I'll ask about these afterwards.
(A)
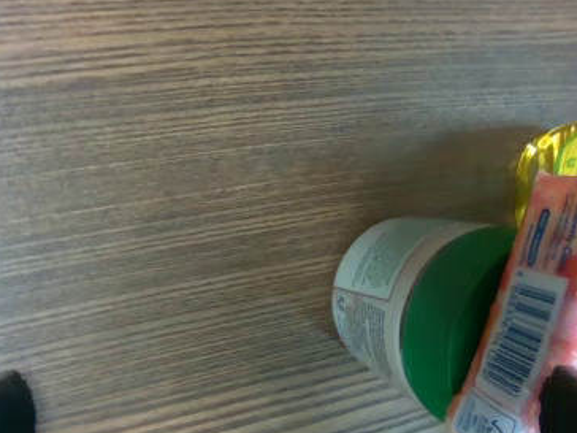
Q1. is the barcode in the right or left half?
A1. right

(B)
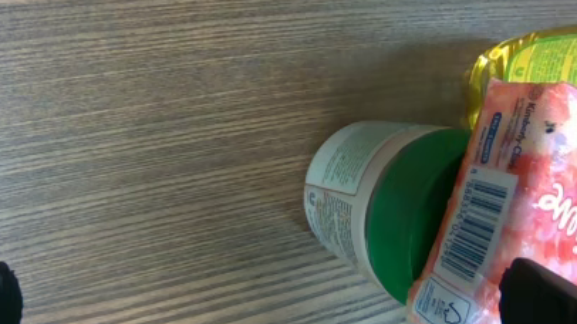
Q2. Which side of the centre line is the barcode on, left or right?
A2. right

